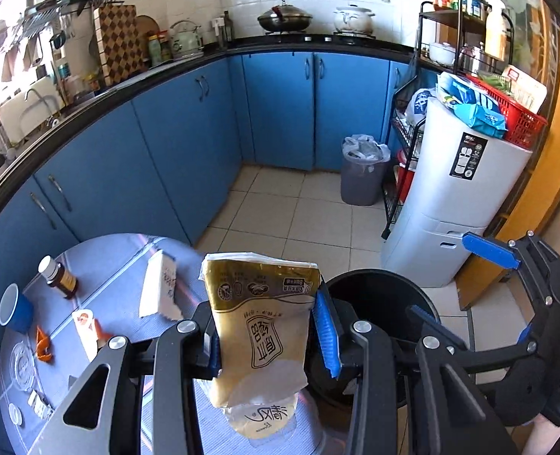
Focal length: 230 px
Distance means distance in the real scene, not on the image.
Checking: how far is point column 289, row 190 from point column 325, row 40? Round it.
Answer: 35 in
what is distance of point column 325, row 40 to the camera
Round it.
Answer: 37 in
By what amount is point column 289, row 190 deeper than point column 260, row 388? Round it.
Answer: 49 in
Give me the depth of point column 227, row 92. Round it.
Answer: 42 in
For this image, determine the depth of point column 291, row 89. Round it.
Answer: 41 in
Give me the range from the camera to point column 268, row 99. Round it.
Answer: 44 in
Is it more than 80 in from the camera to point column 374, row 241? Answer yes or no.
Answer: No
